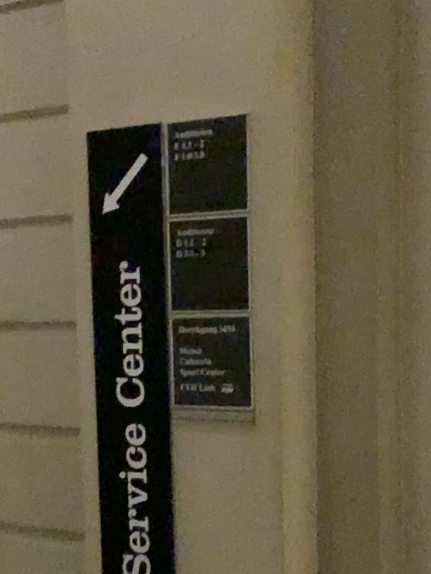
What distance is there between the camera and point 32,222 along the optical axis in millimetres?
2978

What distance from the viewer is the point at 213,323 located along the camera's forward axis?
2.51 metres

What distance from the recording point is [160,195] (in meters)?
2.59

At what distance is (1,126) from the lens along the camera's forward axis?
3033 millimetres

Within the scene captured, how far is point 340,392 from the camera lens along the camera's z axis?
261 cm

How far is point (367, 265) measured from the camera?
2621 millimetres

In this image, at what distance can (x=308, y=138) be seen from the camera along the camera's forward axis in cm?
257

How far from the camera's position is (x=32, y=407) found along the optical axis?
9.81 feet

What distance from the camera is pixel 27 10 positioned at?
9.78 feet
